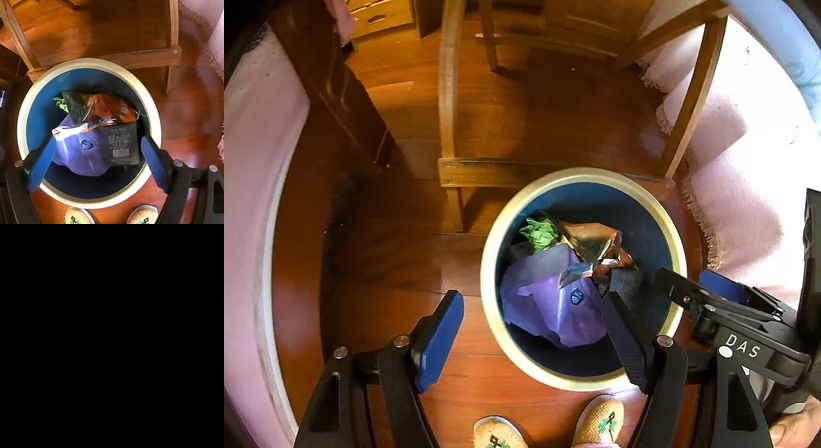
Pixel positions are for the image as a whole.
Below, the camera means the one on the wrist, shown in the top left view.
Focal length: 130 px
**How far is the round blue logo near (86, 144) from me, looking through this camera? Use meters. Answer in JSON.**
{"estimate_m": 0.263}

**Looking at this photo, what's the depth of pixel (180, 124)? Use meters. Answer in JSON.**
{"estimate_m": 0.443}

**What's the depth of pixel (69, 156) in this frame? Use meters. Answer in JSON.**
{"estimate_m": 0.261}

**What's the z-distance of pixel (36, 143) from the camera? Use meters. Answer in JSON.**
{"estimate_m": 0.252}

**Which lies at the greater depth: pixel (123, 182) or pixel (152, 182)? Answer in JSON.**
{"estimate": "pixel (152, 182)"}

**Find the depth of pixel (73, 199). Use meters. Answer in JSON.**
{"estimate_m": 0.191}

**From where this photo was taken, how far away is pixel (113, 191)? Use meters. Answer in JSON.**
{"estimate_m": 0.216}

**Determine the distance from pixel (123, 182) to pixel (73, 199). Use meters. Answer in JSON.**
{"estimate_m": 0.101}

